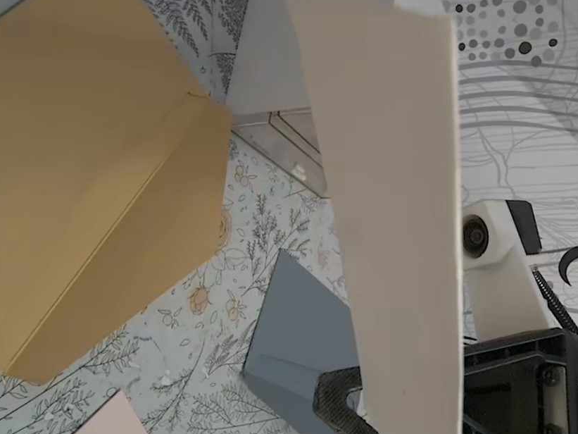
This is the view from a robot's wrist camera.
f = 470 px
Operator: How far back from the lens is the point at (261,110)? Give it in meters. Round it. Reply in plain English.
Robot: The point at (261,110) has a depth from the camera of 0.41 m.
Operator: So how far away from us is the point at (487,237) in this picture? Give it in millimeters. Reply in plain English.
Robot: The distance from the camera to the point at (487,237) is 229 mm.
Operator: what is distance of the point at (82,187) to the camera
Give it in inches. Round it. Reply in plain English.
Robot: Measured from the camera, the point at (82,187) is 13 in away.
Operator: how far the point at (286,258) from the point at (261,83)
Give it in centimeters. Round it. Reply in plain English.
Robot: The actual distance between the point at (286,258) and the point at (261,83) is close to 16 cm.
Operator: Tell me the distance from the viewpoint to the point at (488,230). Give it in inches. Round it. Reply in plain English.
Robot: The point at (488,230) has a depth from the camera of 9 in.
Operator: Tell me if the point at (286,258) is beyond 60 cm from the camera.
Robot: No.
